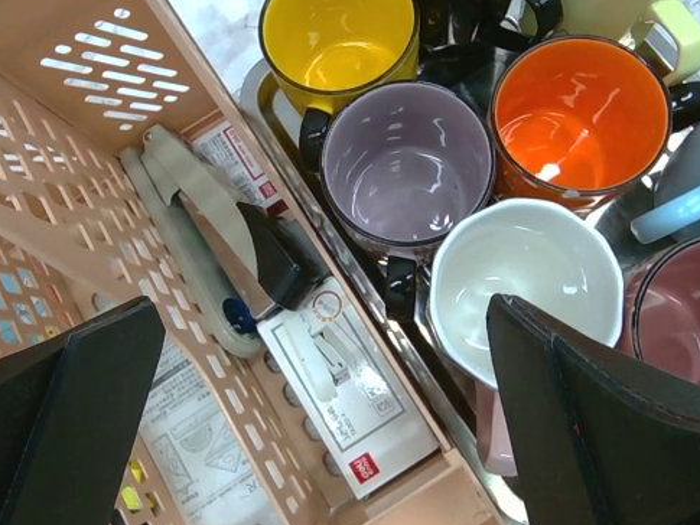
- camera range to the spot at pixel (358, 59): 37.9cm.
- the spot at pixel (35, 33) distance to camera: 24.5cm.
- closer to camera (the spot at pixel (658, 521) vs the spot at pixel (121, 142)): The spot at pixel (658, 521).
